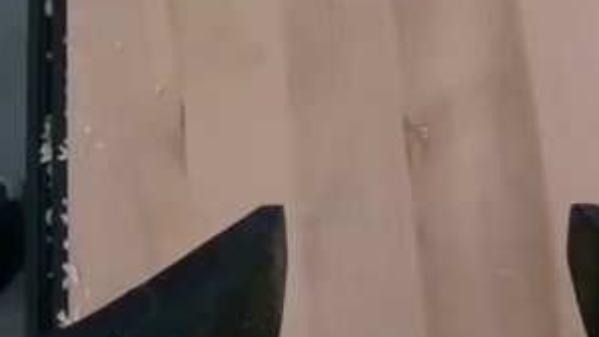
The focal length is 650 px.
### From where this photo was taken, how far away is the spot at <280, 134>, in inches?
Its depth is about 11 in.

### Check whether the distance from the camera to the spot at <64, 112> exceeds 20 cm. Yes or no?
yes

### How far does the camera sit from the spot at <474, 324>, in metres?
Its depth is about 0.24 m.

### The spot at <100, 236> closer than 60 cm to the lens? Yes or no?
yes

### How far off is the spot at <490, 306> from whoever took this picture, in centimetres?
The depth is 24 cm.

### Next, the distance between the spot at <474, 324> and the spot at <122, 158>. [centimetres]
Best guess: 16 cm.

